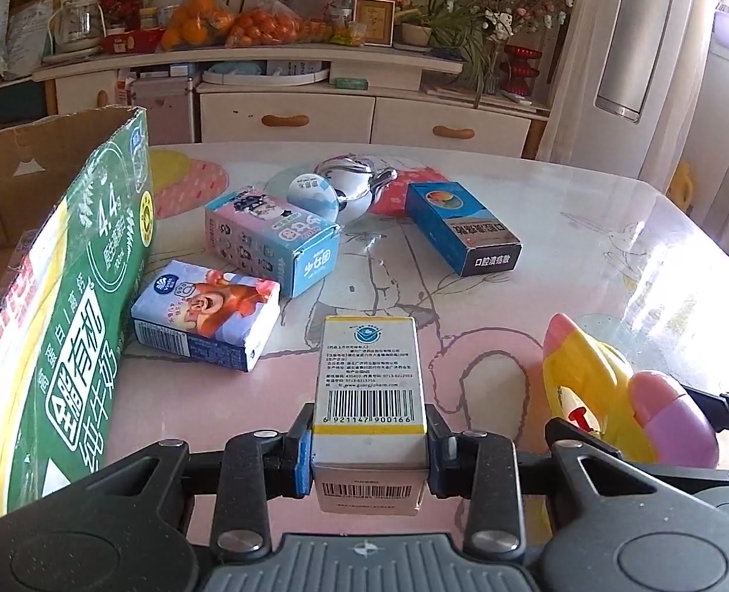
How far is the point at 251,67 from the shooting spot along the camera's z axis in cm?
116.4

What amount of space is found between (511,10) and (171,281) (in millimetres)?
1484

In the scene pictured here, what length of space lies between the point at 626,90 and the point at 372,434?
1.49 metres

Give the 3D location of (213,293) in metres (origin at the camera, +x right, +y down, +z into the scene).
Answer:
(-0.078, -0.002, 0.218)

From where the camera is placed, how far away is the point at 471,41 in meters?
1.21

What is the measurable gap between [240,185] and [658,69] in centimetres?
138.0

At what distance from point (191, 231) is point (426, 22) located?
129.9cm

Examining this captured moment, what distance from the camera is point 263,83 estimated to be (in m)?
1.16

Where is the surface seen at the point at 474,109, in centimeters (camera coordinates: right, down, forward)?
(34.3, -58.9, 126.0)

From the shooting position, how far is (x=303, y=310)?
10.23 inches

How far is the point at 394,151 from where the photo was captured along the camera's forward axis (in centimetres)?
47.8

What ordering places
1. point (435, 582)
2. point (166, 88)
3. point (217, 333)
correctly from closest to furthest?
point (435, 582) < point (217, 333) < point (166, 88)

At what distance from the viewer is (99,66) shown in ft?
3.24

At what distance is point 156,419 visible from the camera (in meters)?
0.19

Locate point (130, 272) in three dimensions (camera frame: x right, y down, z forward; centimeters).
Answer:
(-12.9, -1.4, 21.8)

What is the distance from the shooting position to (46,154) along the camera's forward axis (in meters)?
0.23

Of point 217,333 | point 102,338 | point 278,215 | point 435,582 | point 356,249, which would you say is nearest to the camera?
point 435,582

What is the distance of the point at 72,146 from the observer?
0.24 meters

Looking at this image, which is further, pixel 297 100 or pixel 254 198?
pixel 297 100

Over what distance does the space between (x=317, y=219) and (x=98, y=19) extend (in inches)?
53.26

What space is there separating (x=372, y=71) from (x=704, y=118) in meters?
1.46

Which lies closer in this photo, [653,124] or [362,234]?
[362,234]

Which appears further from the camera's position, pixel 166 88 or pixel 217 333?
pixel 166 88
